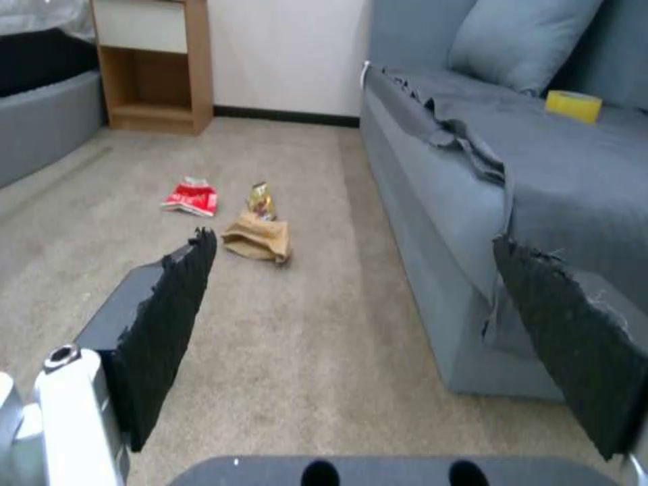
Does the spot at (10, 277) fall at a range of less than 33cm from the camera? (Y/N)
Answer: N
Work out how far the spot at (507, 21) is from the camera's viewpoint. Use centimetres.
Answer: 113.1cm
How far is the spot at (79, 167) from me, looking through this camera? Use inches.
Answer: 46.0in
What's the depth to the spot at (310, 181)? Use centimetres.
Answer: 126.1cm
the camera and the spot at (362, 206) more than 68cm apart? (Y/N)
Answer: Y
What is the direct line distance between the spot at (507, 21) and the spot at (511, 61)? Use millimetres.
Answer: 139mm
